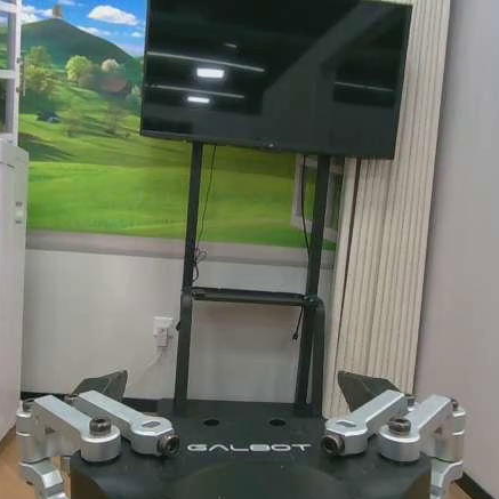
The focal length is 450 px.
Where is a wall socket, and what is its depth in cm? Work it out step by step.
Location: (162, 322)
Edge pixels: (163, 316), (163, 347)
Size in pixels = 347 - 316 = 31 px
Actual size ~ 13.3 cm
Depth = focal length * actual size / size in pixels = 450 * 13.3 / 31 = 193.1 cm
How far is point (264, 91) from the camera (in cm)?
161.8
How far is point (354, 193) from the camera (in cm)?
181.7
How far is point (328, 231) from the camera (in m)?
1.95
